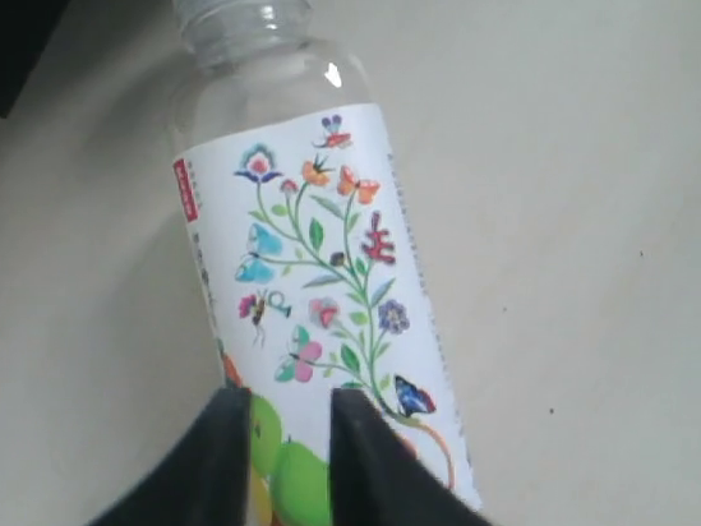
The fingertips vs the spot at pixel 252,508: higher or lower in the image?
higher
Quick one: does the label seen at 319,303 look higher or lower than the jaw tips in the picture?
higher
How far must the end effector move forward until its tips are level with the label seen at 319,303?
45 millimetres
